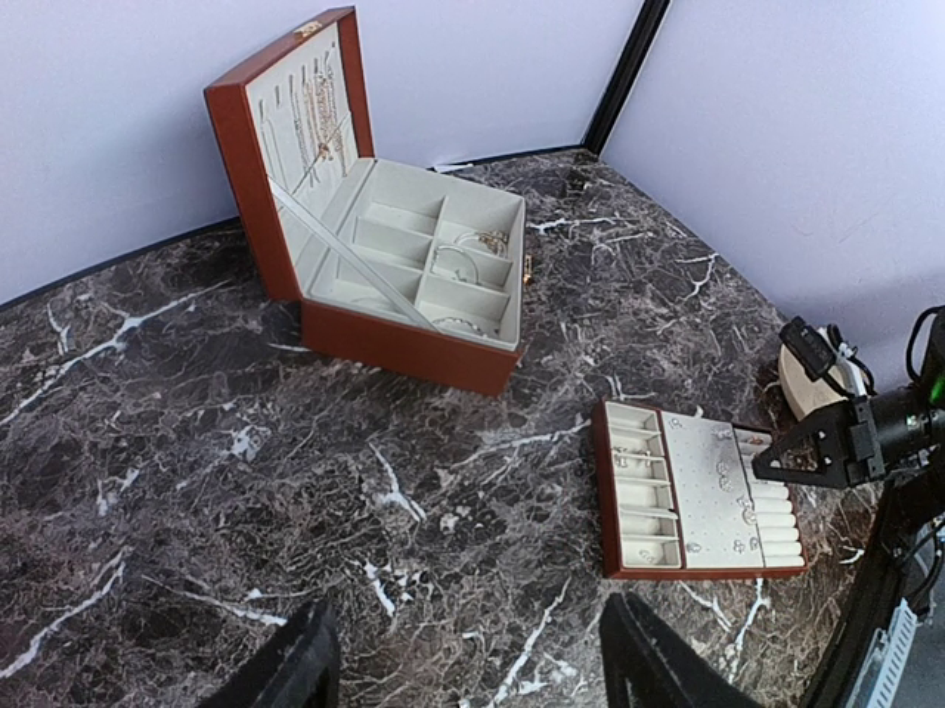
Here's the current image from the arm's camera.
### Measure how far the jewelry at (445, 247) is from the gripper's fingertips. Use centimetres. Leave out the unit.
42.9

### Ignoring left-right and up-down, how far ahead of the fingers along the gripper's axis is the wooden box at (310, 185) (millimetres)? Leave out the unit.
358

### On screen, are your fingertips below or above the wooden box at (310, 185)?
below

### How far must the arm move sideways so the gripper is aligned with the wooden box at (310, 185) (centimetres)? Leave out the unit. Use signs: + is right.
-13.0

